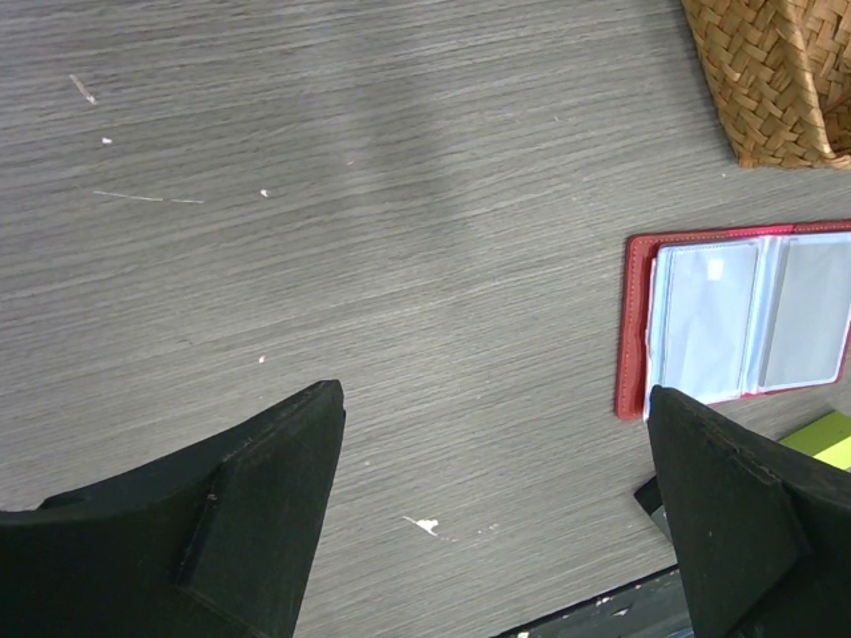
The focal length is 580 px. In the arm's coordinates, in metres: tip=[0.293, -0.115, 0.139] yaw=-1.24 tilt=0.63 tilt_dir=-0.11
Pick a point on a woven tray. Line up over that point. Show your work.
Woven tray: pixel (834, 72)
Spot straight below the gripper: (414, 279)
Gap right in the image ≈ 0.217 m
Gap up in the image ≈ 0.096 m
Image right, in the arm's axes = (cos(yaw), sin(yaw)) = (cos(-1.24), sin(-1.24)) = (0.325, -0.946)
Image up, in the arm's axes = (-sin(yaw), cos(yaw)) = (0.946, 0.325)
Move = gap right · image right + gap up · image up = 0.217 · (0.325, -0.946) + 0.096 · (0.946, 0.325) = (0.161, -0.174) m
Target = tip + move = (0.293, -0.115) + (0.161, -0.174) = (0.454, -0.289) m
Length of the move = √(0.161² + (-0.174)²) = 0.237 m
Lined up before moving (within 0.02 m)? 0.237 ≥ 0.02, so no
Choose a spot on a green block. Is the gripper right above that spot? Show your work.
Green block: pixel (830, 439)
Spot straight below the gripper: (414, 279)
Gap right in the image ≈ 0.255 m
Gap up in the image ≈ -0.117 m
Image right, in the arm's axes = (cos(yaw), sin(yaw)) = (cos(-1.24), sin(-1.24)) = (0.325, -0.946)
Image up, in the arm's axes = (-sin(yaw), cos(yaw)) = (0.946, 0.325)
Move = gap right · image right + gap up · image up = 0.255 · (0.325, -0.946) + (-0.117) · (0.946, 0.325) = (-0.028, -0.279) m
Target = tip + move = (0.293, -0.115) + (-0.028, -0.279) = (0.265, -0.394) m
Length of the move = √((-0.028)² + (-0.279)²) = 0.280 m
Lined up (within 0.02 m)? 0.280 ≥ 0.02, so no
